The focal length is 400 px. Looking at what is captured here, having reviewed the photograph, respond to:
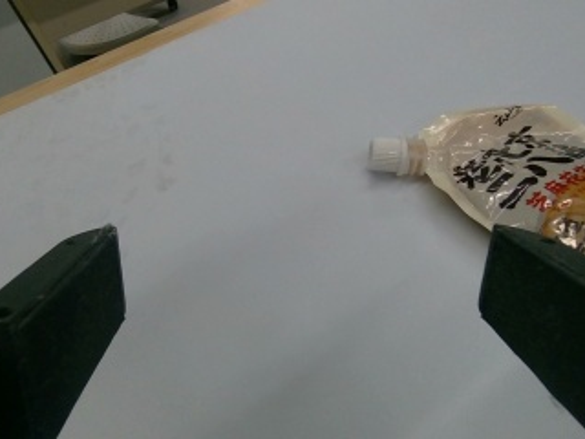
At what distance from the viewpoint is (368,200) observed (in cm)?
20.9

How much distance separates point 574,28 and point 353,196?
0.685 ft

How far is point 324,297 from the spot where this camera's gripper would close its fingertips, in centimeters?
7.0

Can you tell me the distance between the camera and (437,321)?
16.4 cm

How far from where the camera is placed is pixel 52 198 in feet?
0.792

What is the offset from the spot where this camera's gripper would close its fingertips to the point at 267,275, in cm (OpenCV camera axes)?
(-1.2, 1.9, 7.4)

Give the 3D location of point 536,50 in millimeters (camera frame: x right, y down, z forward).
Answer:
(159, -111, 273)

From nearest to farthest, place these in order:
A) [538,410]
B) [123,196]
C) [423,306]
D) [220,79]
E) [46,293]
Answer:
[46,293] → [538,410] → [423,306] → [123,196] → [220,79]

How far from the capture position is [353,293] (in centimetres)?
17.6

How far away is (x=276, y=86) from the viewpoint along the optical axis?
0.289 meters

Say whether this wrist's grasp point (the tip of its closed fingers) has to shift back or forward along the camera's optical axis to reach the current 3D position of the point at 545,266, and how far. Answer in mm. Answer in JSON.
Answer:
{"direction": "back", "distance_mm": 35}

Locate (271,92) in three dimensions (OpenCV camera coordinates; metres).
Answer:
(-0.016, -0.092, 0.285)

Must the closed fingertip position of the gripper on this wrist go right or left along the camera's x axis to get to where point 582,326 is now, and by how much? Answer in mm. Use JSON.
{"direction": "right", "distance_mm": 50}

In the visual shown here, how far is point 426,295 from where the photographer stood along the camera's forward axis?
0.565 feet

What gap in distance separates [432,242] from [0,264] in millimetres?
230

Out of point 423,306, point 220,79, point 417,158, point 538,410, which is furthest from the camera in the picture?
point 220,79

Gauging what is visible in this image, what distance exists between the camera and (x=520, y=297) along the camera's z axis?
86 millimetres

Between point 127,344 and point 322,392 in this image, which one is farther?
point 127,344

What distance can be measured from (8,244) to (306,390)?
0.633 ft

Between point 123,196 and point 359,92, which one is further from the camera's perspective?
point 359,92

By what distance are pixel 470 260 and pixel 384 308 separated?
0.045m

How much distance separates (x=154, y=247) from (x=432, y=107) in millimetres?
185

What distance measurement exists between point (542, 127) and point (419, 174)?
0.224ft

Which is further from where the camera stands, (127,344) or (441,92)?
(441,92)

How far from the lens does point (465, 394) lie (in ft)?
0.479

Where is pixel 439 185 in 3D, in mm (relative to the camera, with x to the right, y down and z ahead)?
(71, -16, 198)

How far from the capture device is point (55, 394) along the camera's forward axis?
63 mm
